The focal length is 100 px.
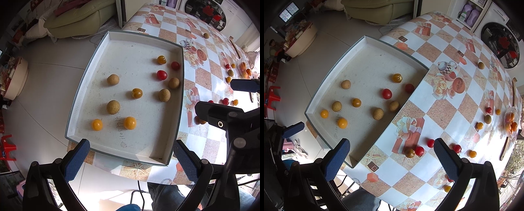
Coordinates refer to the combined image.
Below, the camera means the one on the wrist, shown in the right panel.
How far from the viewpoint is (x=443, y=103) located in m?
0.23

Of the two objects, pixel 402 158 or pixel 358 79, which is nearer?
pixel 402 158

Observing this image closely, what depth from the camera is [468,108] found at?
0.721ft

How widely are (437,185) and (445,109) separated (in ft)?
0.70

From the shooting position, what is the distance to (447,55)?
245 millimetres

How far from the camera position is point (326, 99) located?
243mm

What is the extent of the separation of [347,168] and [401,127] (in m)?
0.18

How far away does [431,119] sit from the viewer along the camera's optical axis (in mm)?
226

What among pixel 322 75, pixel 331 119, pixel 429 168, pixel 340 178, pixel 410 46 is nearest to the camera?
pixel 429 168

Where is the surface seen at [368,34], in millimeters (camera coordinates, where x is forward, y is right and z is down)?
(940, -277, -930)

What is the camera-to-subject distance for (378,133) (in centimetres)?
22.7

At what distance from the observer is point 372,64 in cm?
24.6

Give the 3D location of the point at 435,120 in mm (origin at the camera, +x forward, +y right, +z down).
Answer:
(225, 107, 24)

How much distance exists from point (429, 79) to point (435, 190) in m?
0.32

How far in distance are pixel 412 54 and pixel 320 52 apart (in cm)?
147.9

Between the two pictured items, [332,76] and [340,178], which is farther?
[340,178]

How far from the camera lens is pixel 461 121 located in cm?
21.8
